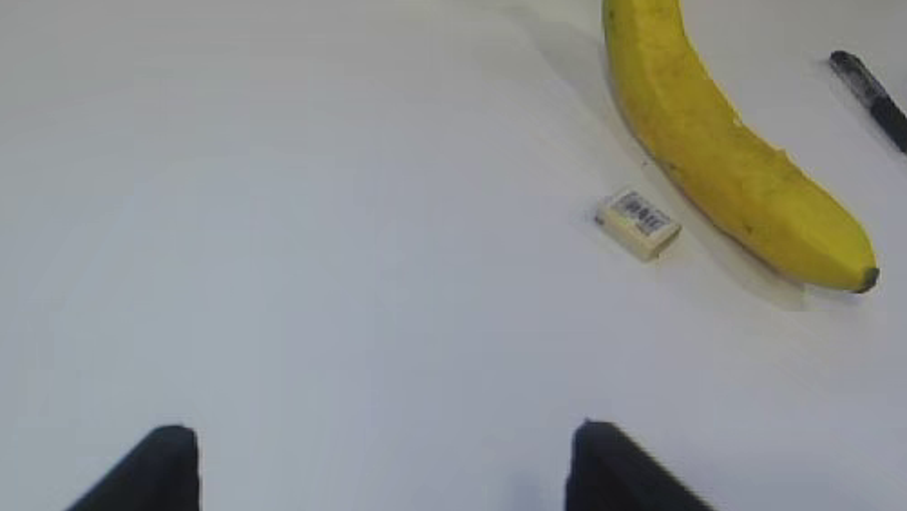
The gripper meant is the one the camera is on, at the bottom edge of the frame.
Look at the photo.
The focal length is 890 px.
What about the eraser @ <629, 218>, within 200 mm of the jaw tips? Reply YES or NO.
NO.
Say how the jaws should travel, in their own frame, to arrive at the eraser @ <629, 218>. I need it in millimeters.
Using the gripper's own axes, the move from the fingertips to the eraser @ <629, 218> is 115 mm to the right, 58 mm down and 285 mm forward.
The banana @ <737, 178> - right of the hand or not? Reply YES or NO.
YES.
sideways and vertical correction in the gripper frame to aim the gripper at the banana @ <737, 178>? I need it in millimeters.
Shift 159 mm to the right and 38 mm down.
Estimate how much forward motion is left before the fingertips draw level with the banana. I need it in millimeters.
278 mm along the approach axis.
